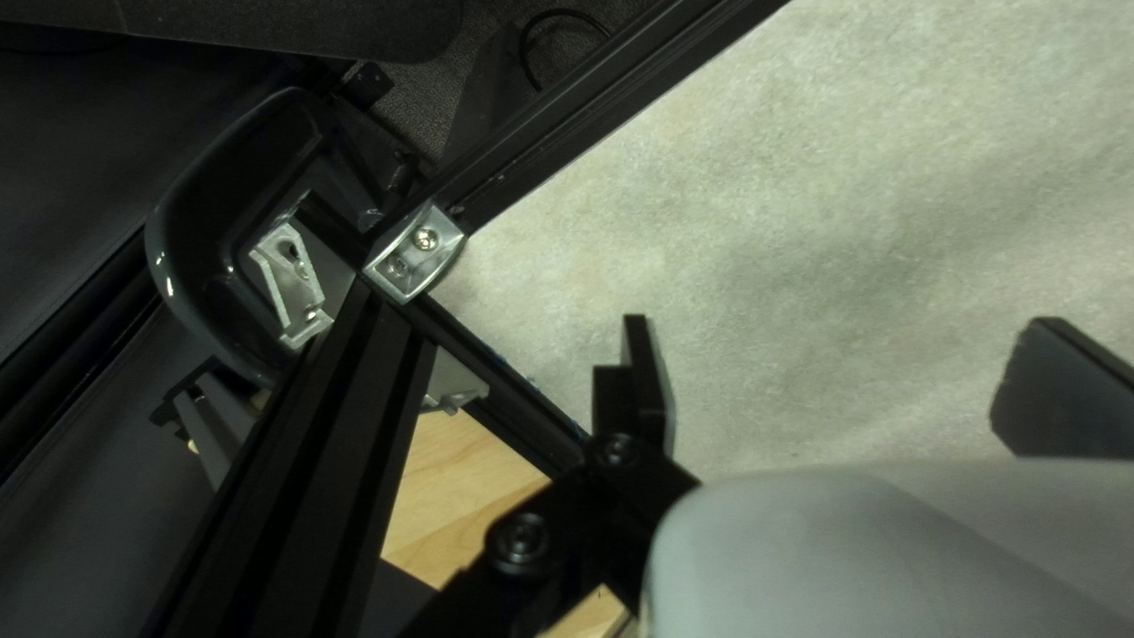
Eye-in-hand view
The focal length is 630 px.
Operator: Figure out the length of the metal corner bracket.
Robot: 0.035 m
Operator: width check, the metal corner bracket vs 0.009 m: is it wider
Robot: yes
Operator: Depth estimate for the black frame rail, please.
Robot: 0.207 m
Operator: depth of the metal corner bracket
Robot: 0.227 m
